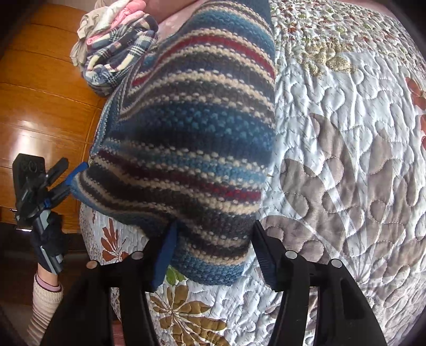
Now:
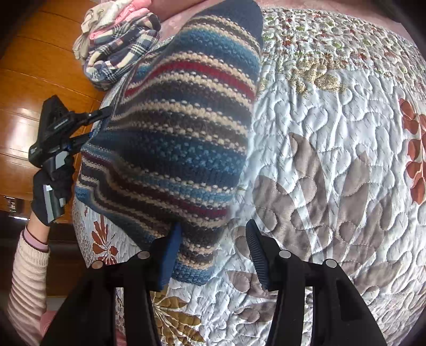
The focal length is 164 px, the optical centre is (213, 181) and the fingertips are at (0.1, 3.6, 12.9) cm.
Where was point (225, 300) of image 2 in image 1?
[254, 299]
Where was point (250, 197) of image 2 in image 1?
[277, 183]
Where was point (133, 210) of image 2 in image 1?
[152, 205]
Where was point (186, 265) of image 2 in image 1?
[205, 262]
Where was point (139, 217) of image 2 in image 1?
[159, 212]
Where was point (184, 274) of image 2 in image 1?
[204, 272]
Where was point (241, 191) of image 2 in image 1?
[268, 177]
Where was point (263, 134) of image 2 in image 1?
[283, 117]
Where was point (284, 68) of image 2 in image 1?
[293, 52]
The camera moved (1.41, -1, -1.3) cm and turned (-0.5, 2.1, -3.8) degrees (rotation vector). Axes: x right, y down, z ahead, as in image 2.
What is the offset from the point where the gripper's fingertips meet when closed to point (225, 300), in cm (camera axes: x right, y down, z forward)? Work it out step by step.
In image 1: (254, 299)
Lens distortion: too large to triangulate
Depth by eye ≈ 13.3 cm
Right of the camera ≈ 1.2 cm
Down from the camera ≈ 12.0 cm
Offset = (right, down, depth) − fingertips = (1.2, 12.0, 13.3) − (0.1, 3.6, 12.9) = (1.1, 8.4, 0.4) cm
Would the fingertips close on that exact spot? no
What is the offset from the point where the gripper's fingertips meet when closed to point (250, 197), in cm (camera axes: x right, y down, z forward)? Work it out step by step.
In image 1: (277, 183)
Lens distortion: too large to triangulate
Depth by eye ≈ 13.7 cm
Right of the camera = (x − centre x) × depth ÷ focal length = (250 − 213) × 13.7 ÷ 164 = 3.1 cm
Down from the camera = (y − centre y) × depth ÷ focal length = (197 − 181) × 13.7 ÷ 164 = 1.3 cm
Offset = (right, down, depth) − fingertips = (3.1, 1.3, 13.7) − (0.1, 3.6, 12.9) = (3.0, -2.3, 0.8) cm
Would the fingertips close on that exact spot? no
